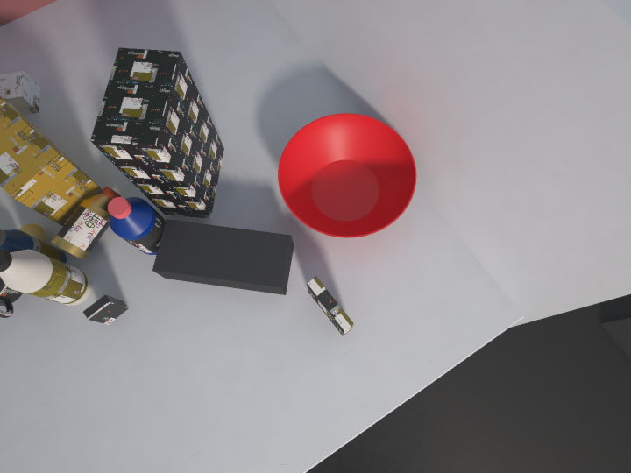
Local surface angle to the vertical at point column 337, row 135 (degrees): 38
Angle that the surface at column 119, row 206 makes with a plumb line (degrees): 90
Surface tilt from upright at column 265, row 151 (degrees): 90
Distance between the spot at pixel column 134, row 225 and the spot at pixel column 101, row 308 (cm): 14.0
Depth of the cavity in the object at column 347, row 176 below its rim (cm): 7.0
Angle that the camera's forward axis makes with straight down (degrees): 19
